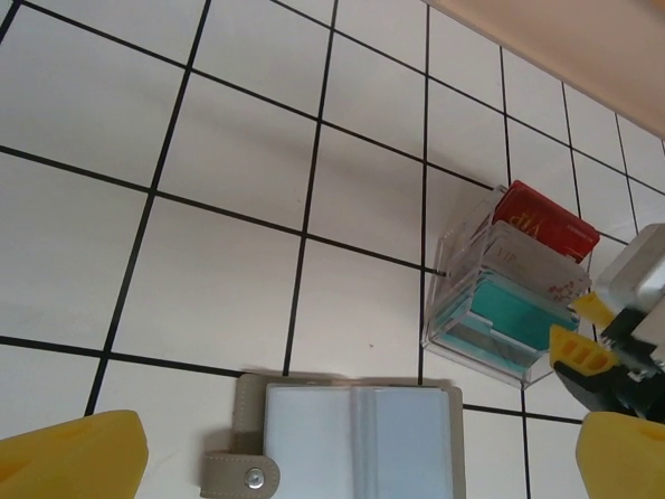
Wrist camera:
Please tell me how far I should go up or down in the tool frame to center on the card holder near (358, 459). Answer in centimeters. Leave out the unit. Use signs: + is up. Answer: -14.8
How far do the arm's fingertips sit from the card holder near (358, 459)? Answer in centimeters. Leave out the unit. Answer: 19.1
